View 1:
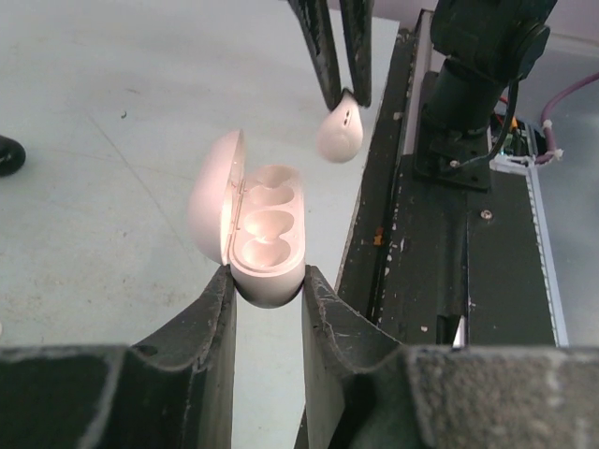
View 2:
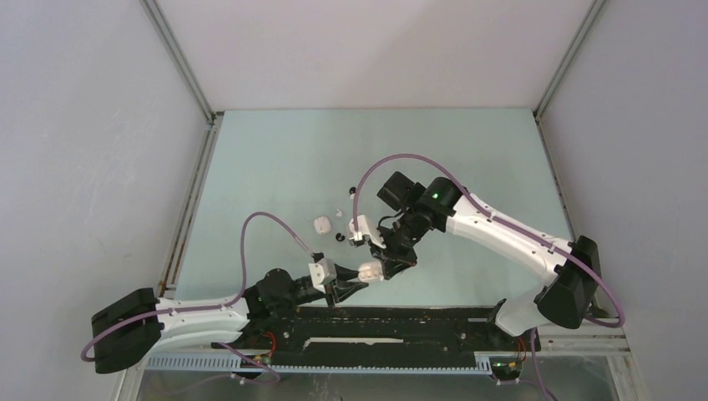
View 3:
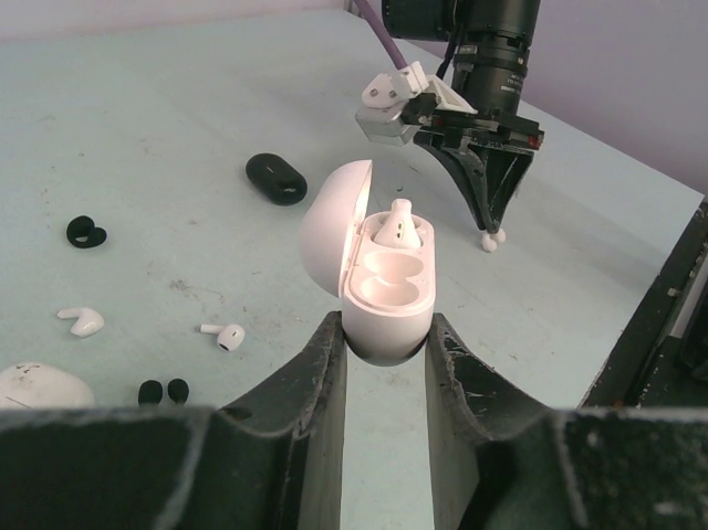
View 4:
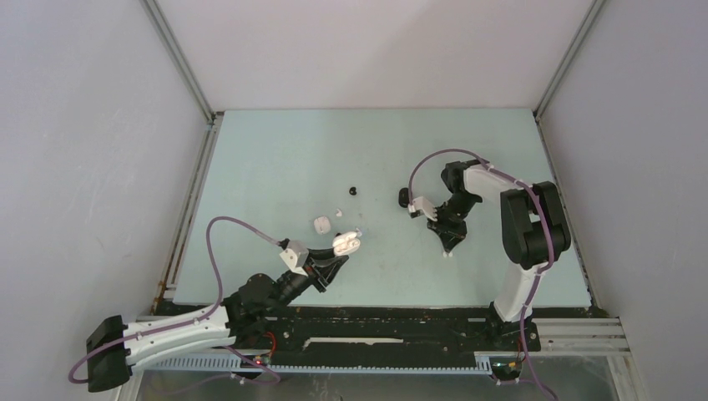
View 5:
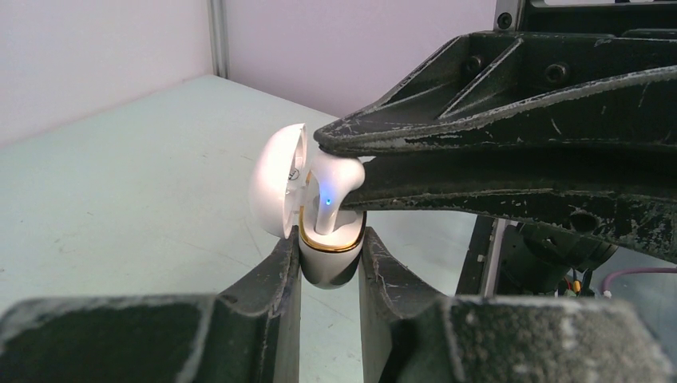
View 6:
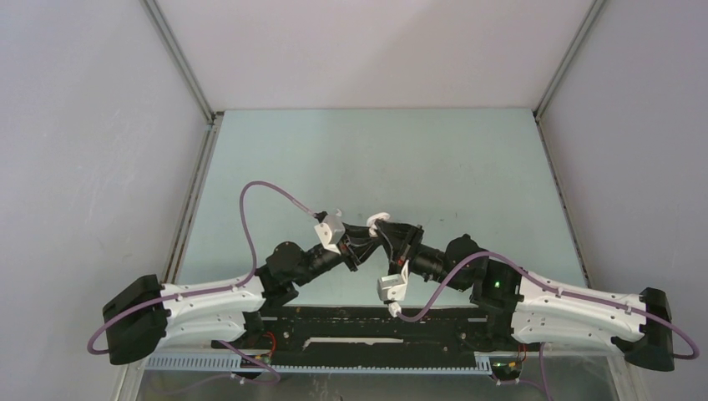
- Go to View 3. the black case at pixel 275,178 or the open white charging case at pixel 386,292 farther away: The black case.
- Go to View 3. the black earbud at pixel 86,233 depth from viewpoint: 376 mm.
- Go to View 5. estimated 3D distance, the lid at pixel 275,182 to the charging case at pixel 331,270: 35 mm.
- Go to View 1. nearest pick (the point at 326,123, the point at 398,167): The point at 326,123.
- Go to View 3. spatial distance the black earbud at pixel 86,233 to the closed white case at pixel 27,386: 146 mm.
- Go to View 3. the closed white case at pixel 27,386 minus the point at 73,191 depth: -151 mm.
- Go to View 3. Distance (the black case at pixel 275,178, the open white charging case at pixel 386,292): 329 mm.
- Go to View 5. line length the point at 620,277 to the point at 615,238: 502 mm.
